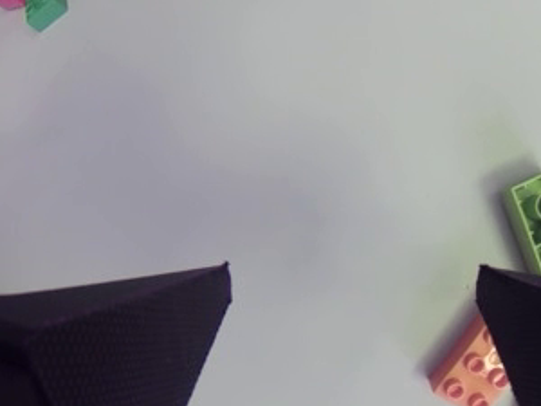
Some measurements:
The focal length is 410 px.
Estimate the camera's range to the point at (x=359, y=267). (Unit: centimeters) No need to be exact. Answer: 20 cm
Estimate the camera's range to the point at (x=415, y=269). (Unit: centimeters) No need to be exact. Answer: 19 cm
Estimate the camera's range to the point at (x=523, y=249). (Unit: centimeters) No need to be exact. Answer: 17 cm
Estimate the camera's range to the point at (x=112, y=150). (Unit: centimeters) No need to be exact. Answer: 24 cm
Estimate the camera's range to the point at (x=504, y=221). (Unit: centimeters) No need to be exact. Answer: 18 cm
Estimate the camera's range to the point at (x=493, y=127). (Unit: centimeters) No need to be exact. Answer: 19 cm
